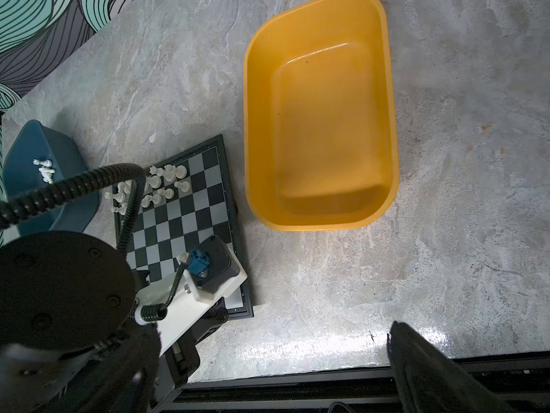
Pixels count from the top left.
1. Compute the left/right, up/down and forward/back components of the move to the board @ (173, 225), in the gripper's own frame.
15.6 centimeters left, 10.9 centimeters down and 25.5 centimeters forward
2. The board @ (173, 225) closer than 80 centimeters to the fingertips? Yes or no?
yes
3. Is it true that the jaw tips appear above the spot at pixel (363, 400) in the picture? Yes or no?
yes
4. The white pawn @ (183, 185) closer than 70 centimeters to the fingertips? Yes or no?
yes
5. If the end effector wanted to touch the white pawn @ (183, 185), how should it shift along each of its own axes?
13.9 centimeters left, 5.3 centimeters down and 27.7 centimeters forward
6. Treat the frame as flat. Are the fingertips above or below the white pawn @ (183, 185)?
below
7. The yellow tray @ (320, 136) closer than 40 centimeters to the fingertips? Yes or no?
yes
